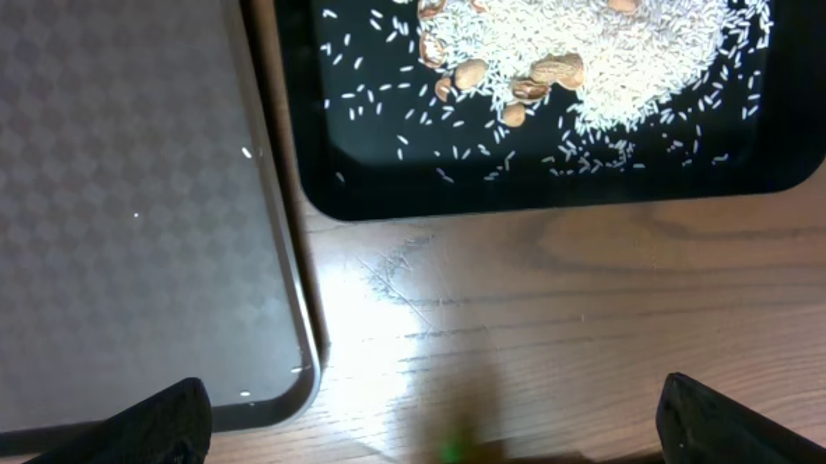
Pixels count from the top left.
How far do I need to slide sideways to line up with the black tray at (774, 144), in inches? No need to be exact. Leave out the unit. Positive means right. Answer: 8
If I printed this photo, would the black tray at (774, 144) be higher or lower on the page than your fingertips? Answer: higher
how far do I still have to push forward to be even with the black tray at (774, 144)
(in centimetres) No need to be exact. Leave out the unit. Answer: 19
